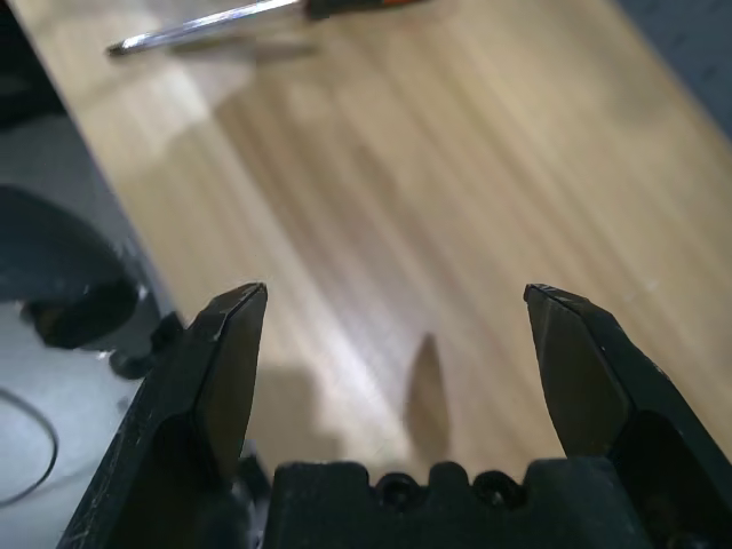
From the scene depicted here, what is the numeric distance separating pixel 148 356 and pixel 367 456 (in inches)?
23.47

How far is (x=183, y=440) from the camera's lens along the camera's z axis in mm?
76

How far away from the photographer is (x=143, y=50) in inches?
8.27

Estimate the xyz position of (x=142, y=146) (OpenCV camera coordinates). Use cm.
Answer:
(-9.6, -5.5, 19.6)

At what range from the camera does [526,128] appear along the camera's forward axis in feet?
0.739

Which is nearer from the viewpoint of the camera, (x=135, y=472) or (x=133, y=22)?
(x=135, y=472)

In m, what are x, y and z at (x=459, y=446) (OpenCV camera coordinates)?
(0.038, 0.068, 0.178)

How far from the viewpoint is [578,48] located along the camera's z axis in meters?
0.244

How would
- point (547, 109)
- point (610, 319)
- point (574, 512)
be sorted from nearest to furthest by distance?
1. point (574, 512)
2. point (610, 319)
3. point (547, 109)

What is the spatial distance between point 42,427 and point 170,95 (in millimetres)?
671

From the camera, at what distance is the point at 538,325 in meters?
0.120

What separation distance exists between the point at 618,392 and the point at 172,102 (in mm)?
206

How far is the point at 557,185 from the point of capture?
0.218 metres

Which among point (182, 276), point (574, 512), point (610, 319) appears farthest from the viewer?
point (182, 276)

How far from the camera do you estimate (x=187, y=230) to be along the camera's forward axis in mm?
188

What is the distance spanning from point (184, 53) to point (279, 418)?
17.3cm

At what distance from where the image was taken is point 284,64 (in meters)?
0.218

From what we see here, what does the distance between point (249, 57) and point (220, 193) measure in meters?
0.074

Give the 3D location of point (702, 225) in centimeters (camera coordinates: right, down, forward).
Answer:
(16.7, -2.3, 22.1)

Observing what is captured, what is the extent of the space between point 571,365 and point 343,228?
0.119 metres

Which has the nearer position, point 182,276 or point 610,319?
point 610,319

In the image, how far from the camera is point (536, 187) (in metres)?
0.216

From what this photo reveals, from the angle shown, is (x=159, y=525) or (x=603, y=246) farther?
(x=603, y=246)
